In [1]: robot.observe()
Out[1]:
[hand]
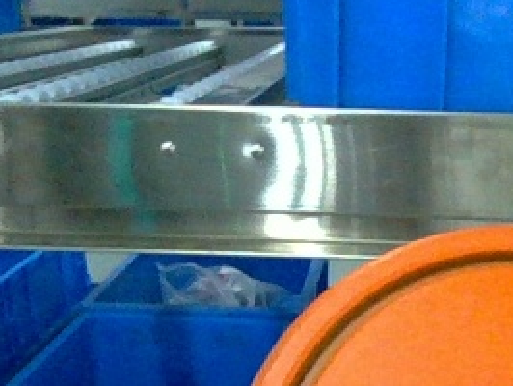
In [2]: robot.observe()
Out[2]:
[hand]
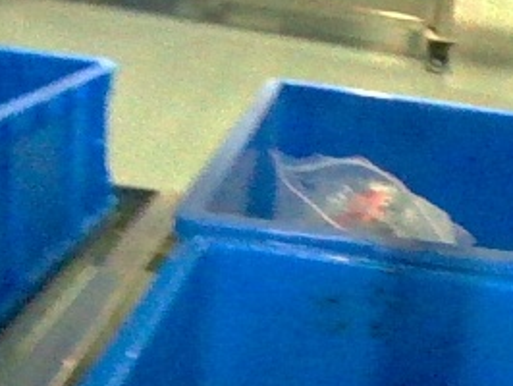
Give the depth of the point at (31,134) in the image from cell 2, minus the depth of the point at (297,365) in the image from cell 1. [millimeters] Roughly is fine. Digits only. 627
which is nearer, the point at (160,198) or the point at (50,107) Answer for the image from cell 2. point at (50,107)
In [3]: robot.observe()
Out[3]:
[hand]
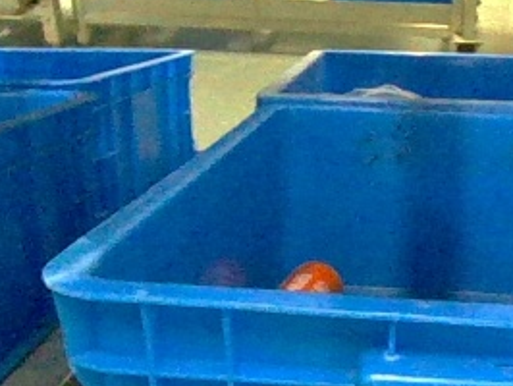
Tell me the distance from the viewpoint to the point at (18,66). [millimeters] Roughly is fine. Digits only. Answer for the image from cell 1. 1059
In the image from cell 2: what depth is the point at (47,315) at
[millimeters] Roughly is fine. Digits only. 676
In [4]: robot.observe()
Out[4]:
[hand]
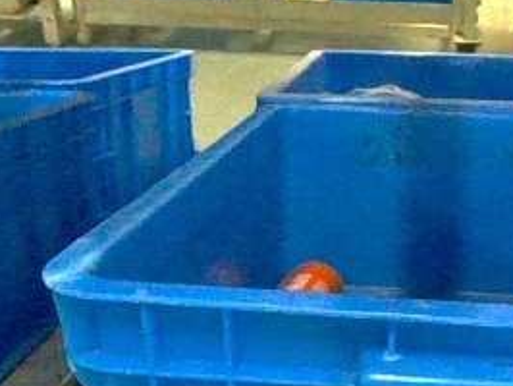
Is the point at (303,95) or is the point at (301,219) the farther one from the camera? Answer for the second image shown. point at (303,95)
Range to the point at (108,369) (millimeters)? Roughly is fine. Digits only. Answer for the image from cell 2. 304
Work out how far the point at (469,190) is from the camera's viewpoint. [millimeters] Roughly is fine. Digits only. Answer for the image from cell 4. 629
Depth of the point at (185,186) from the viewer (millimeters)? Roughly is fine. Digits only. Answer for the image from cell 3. 394
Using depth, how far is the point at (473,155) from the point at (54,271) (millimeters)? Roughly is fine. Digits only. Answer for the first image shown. 1119
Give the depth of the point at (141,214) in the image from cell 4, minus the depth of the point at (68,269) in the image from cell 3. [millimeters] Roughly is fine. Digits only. 64
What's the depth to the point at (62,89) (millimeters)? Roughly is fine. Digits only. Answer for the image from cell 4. 742
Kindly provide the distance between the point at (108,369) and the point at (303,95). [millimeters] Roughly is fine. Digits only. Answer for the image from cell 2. 602
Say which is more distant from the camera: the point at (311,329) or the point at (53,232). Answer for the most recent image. point at (53,232)
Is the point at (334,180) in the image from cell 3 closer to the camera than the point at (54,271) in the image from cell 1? yep
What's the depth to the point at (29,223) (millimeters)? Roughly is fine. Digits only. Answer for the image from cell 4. 589
